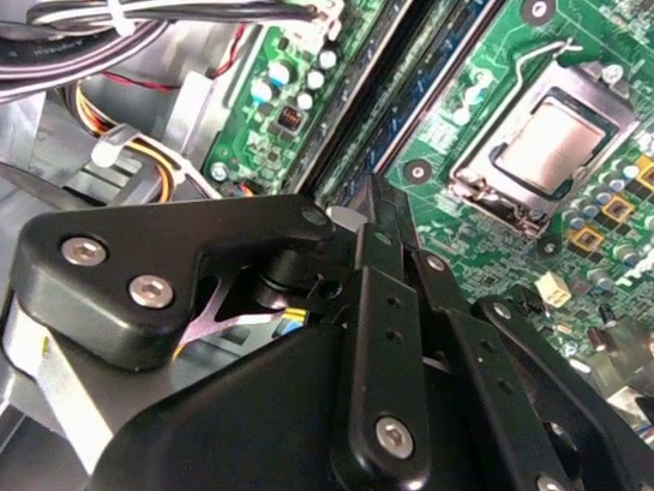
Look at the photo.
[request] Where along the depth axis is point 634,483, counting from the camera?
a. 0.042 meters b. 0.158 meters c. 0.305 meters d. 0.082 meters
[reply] d.
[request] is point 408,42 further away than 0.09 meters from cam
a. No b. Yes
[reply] b.
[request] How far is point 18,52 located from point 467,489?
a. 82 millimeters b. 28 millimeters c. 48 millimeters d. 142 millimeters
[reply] d.
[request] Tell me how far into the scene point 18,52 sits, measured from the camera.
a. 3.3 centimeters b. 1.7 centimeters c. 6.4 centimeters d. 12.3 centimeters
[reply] d.
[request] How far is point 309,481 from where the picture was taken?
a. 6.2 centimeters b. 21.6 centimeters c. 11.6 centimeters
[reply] a.
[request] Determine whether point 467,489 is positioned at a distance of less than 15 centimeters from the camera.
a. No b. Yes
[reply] b.
